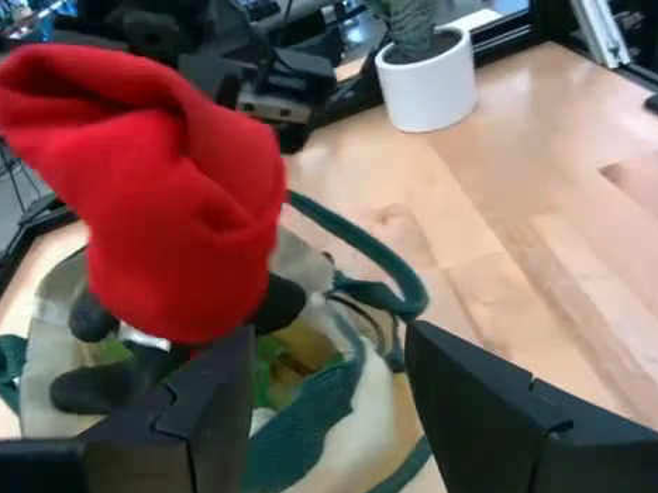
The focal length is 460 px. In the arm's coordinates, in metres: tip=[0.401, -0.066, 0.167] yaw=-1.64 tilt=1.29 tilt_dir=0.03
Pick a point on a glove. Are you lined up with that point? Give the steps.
Glove: pixel (147, 211)
Spot straight below the gripper: below the image
Error right in the image ≈ -0.036 m
Error up in the image ≈ 0.026 m
Image right, in the arm's axes = (cos(yaw), sin(yaw)) = (cos(-1.64), sin(-1.64)) = (-0.069, -0.998)
Image up, in the arm's axes = (-sin(yaw), cos(yaw)) = (0.998, -0.069)
Move = error right × image right + error up × image up = -0.036 × (-0.069, -0.998) + 0.026 × (0.998, -0.069) = (0.028, 0.034) m
Goal = tip + move = (0.401, -0.066) + (0.028, 0.034) = (0.429, -0.032) m
Distance to move = √(0.028² + 0.034²) = 0.044 m
Lined up (within 0.02 m)? 0.044 ≥ 0.02, so no
